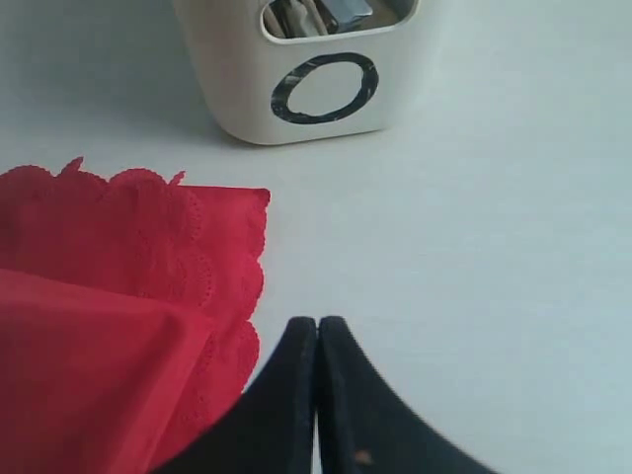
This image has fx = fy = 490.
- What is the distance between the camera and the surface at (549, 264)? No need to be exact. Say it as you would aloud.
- two hundred eighty-seven millimetres
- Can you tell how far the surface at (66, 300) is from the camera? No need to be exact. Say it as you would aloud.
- two hundred sixty-three millimetres
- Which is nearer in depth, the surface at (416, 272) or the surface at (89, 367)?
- the surface at (89, 367)
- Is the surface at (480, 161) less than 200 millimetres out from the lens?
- no
